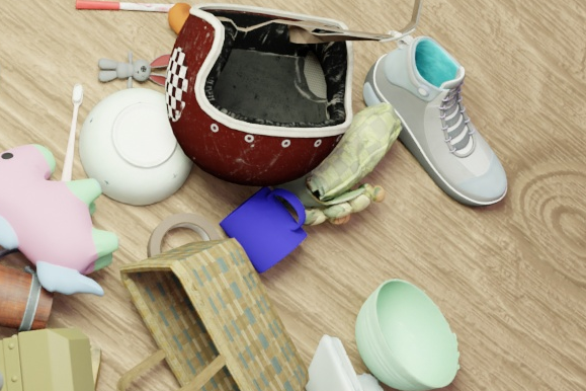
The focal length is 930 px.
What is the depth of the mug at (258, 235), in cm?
118.6
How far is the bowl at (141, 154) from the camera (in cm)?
118.6
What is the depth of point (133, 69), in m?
1.203
